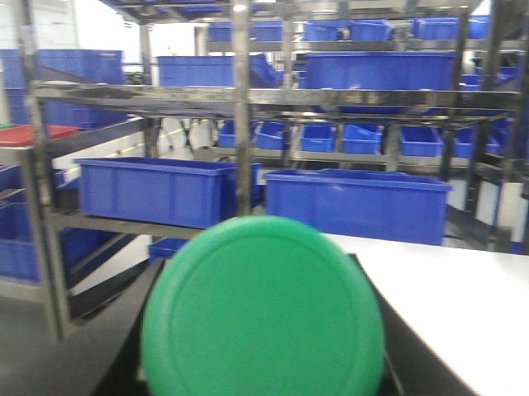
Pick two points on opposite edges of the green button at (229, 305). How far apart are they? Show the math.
Real span: about 4.3 cm
Opposite edges: (146, 305), (378, 305)
Span in pixels = 378 - 146 = 232 px
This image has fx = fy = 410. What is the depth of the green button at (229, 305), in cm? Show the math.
Distance = focal length * real span / span in pixels = 410 * 4.3 / 232 = 7.6 cm
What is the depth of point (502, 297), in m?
0.74
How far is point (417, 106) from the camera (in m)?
0.94
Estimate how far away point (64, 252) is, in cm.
138.1
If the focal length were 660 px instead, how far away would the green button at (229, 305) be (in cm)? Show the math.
Distance = focal length * real span / span in pixels = 660 * 4.3 / 232 = 12.2 cm
